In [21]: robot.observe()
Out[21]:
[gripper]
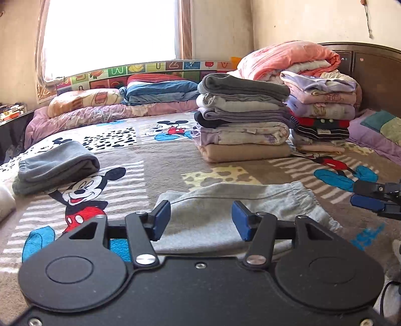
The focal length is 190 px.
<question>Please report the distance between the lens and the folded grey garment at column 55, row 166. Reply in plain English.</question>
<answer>Depth: 15.2 inches.</answer>
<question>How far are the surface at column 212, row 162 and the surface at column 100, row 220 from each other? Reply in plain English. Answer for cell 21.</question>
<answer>It's about 15.1 inches.</answer>
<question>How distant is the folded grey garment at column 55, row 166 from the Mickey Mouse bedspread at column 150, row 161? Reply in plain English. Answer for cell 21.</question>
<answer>They're about 10.7 inches apart.</answer>
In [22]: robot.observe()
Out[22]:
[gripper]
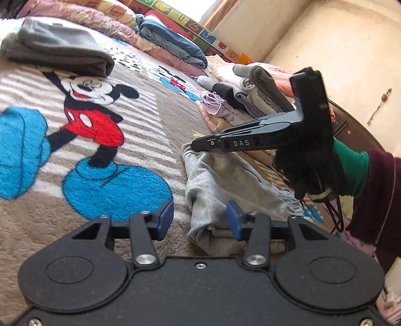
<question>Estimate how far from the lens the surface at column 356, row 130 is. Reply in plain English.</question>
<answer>Around 38.4 inches.</answer>
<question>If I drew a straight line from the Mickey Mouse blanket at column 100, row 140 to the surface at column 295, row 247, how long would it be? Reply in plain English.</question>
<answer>My estimate is 8.2 inches.</answer>
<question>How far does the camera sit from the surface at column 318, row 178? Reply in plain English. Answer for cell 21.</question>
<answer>The surface at column 318, row 178 sits about 14.2 inches away.</answer>
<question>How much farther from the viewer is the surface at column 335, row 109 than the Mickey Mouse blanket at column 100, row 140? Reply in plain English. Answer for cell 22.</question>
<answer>by 37.3 inches</answer>
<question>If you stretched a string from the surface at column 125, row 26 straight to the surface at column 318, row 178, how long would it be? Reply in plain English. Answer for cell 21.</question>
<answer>Approximately 75.7 inches.</answer>
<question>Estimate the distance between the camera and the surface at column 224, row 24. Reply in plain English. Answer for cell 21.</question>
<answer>About 61.2 inches.</answer>
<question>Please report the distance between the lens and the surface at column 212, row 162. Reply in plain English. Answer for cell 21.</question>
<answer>I'd say 18.0 inches.</answer>
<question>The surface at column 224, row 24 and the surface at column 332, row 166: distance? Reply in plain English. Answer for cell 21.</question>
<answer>Around 72.7 inches.</answer>
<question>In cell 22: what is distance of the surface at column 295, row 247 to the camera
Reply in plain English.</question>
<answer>The surface at column 295, row 247 sits about 2.5 inches away.</answer>
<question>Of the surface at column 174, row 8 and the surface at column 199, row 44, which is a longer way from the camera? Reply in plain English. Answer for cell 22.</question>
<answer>The more distant is the surface at column 199, row 44.</answer>
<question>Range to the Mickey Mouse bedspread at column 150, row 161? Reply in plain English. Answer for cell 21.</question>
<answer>Close to 18.6 inches.</answer>
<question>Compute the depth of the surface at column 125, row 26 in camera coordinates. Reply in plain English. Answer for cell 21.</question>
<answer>Approximately 52.6 inches.</answer>
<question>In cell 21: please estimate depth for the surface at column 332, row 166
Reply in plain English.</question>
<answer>16.2 inches, roughly.</answer>
